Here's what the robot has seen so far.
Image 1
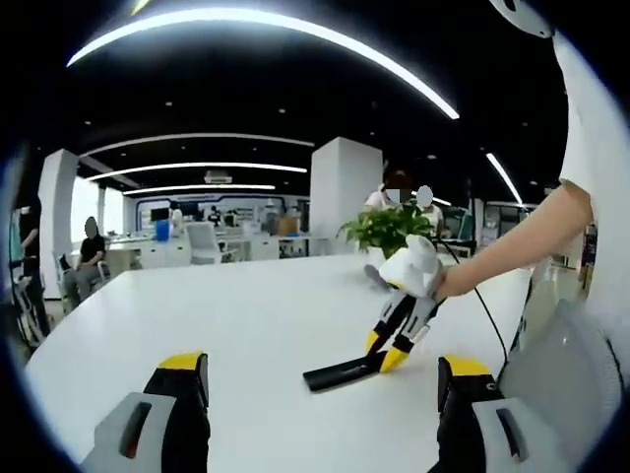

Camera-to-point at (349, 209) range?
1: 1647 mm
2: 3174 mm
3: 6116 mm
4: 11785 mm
2
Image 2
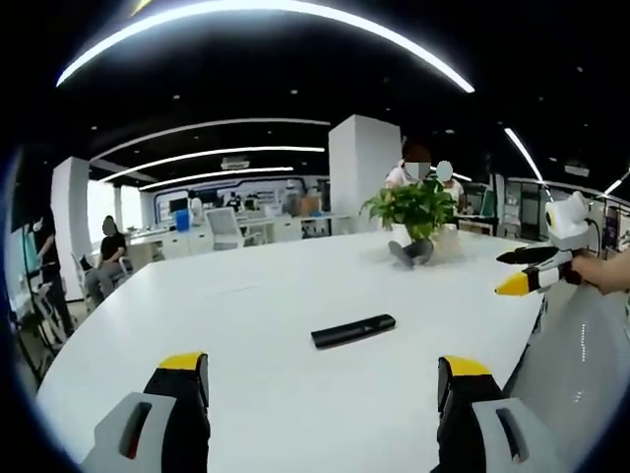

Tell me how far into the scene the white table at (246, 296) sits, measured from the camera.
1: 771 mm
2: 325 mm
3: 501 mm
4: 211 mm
3
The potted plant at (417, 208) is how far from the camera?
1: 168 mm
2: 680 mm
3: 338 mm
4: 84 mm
2
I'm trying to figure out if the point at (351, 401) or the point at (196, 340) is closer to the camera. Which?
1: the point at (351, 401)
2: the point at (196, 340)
1
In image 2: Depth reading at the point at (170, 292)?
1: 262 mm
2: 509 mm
2
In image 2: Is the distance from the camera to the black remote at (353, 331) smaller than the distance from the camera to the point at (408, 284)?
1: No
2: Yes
2
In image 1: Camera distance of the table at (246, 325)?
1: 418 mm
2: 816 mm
1
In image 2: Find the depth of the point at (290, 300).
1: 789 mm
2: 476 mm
2
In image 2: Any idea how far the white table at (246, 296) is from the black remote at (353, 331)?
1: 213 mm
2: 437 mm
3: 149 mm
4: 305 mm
4
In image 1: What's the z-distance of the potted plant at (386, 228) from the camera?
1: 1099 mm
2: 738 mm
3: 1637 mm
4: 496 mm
2
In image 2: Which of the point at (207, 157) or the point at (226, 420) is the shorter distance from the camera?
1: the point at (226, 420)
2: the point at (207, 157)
1
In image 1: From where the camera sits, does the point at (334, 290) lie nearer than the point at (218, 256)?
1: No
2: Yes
2
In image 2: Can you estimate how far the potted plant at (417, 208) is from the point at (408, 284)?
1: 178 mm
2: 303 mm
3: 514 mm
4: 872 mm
2
